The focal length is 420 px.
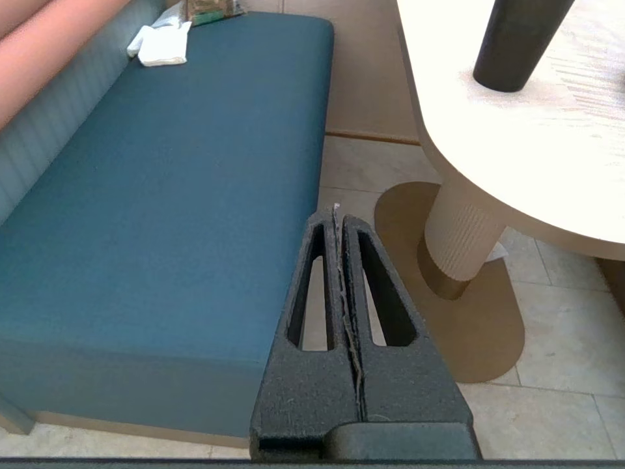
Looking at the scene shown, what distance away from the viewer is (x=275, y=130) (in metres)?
0.862

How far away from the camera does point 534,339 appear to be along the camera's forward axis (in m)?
1.114

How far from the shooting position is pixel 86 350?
1.693 feet

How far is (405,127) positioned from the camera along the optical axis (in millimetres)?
1567

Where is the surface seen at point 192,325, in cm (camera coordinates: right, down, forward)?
(-16.0, 12.0, 55.3)

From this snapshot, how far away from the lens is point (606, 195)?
0.386 meters

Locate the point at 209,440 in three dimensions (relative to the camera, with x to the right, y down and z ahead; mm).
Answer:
(-204, 404, 817)

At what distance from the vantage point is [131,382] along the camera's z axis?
59.3 centimetres

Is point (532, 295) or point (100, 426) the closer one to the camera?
point (100, 426)

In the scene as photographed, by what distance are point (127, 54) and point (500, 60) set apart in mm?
883

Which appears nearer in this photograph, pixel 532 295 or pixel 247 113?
pixel 247 113

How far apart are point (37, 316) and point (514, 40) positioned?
64.7 cm

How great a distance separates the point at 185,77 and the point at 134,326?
0.655 metres

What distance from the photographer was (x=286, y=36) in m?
1.162

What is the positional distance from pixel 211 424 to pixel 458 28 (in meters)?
0.749

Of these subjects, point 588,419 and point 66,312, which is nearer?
point 66,312

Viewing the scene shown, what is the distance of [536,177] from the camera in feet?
1.290
